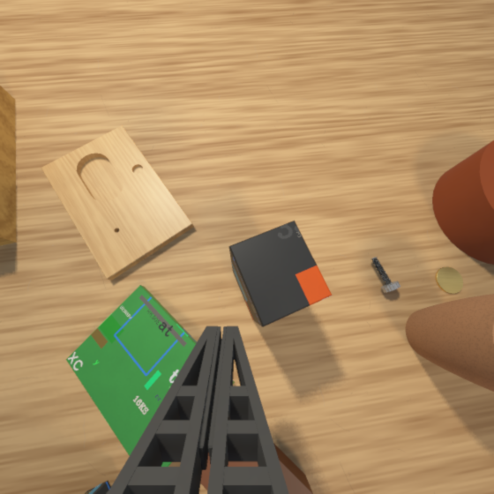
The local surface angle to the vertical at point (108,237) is 90°.
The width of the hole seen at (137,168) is 10 mm.
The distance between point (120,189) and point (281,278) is 189 mm.
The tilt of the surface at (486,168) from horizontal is 0°.
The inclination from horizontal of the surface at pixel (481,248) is 90°.
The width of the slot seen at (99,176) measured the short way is 31 mm.
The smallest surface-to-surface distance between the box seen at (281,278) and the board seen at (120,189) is 57 mm.
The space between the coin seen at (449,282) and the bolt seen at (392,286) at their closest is 41 mm.
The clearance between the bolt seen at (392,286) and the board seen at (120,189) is 164 mm.
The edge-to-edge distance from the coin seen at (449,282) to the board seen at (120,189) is 228 mm.
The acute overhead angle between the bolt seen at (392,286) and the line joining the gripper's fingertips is 66°.
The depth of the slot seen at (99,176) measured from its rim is 6 mm.
